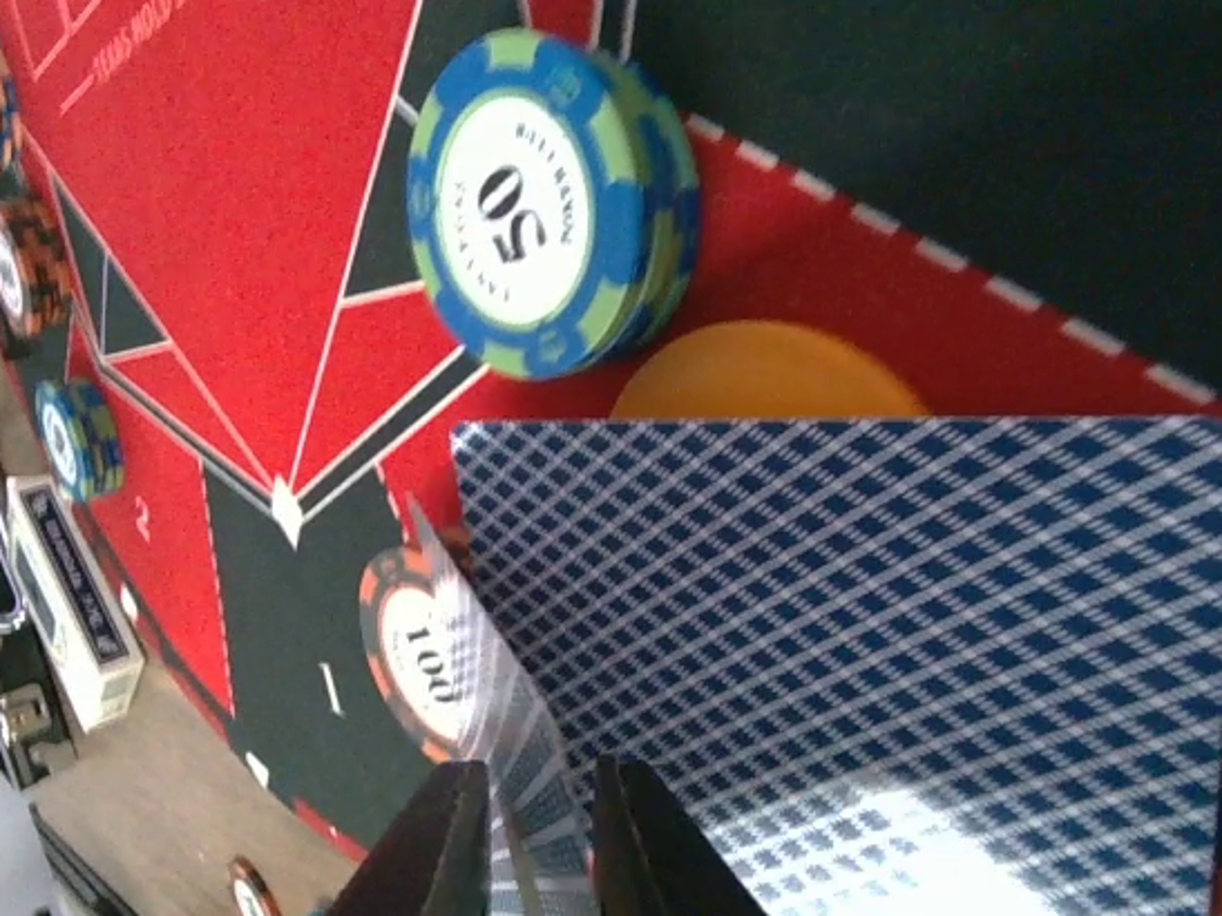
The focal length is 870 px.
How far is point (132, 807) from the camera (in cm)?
43.3
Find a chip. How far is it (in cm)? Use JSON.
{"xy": [532, 173], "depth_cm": 10.0}
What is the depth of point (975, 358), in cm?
8.3
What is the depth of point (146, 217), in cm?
21.4
